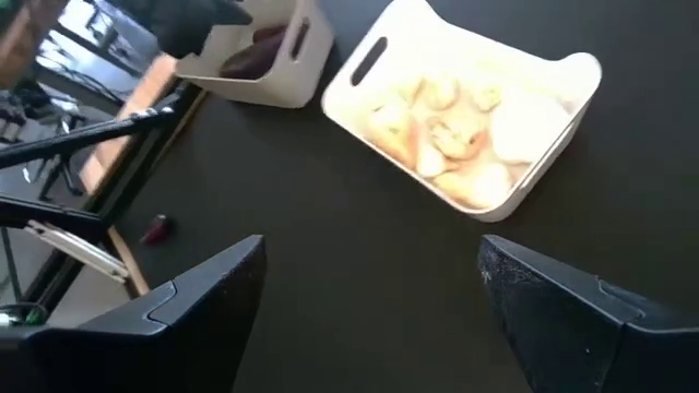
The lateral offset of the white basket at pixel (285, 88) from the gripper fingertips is 9.0 cm left.
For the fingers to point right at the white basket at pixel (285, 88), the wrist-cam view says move up.
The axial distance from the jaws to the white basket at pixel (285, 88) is 36.3 cm.
